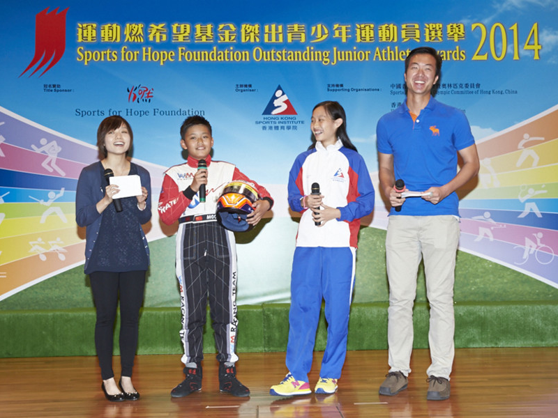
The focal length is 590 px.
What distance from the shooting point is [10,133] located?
14.6 feet

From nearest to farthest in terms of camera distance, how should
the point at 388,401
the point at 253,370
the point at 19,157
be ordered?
the point at 388,401 < the point at 253,370 < the point at 19,157

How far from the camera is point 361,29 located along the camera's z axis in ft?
15.0

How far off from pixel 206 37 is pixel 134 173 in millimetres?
1913

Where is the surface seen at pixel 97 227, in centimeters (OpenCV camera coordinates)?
(-89, 9, 288)

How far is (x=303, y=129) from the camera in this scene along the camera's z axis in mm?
4551

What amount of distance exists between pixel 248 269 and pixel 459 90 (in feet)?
7.11

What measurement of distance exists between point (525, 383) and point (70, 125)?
3569 mm

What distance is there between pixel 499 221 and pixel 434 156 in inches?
76.7

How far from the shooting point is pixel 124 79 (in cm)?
452

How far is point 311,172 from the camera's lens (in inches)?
121

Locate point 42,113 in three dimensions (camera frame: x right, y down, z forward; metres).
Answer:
(-1.81, -0.73, 4.48)

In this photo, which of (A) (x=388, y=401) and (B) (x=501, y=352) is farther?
(B) (x=501, y=352)

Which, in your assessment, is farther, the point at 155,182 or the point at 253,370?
the point at 155,182

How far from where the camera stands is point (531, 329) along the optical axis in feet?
14.0

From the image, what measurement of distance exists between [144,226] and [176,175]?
1524 mm

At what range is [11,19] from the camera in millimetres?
4507

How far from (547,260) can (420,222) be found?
2.22 m

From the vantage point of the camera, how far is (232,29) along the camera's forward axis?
14.9 feet

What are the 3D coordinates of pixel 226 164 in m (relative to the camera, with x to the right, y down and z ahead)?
(-0.29, -0.24, 3.20)

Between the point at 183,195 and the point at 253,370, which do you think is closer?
the point at 183,195

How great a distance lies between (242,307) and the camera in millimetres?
4308

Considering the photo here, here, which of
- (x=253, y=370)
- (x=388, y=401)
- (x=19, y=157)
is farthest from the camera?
(x=19, y=157)
